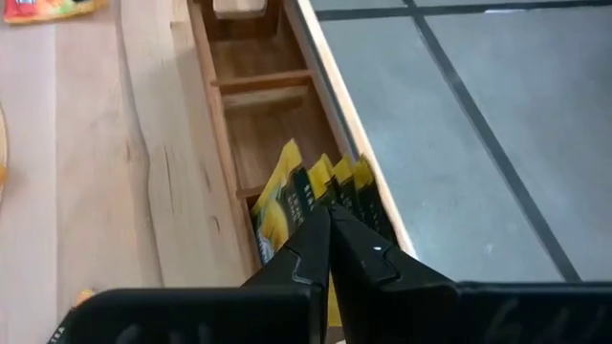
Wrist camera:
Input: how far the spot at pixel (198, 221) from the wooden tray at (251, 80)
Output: Roughly 10.0 cm
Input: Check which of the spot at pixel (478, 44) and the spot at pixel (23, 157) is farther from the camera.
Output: The spot at pixel (478, 44)
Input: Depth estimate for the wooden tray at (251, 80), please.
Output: Roughly 20.6 cm
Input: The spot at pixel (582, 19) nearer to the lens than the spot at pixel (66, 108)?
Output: Nope
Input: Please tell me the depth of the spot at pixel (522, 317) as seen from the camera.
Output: Roughly 3.5 cm
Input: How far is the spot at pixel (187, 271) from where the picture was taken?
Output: Roughly 19.4 cm
